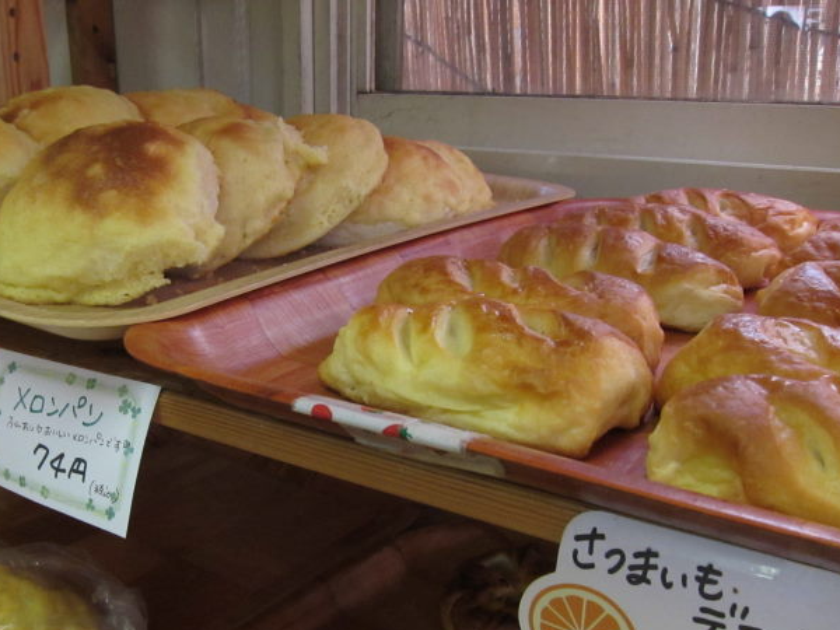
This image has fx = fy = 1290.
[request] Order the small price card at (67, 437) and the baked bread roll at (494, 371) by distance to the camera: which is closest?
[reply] The baked bread roll
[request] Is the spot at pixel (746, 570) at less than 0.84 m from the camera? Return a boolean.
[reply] True
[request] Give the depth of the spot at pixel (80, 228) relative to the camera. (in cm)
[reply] 56.0 cm
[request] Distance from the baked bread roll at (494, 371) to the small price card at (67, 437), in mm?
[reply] 188 mm
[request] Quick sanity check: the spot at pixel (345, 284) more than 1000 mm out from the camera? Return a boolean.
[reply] False
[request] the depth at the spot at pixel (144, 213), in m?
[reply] 0.559 m
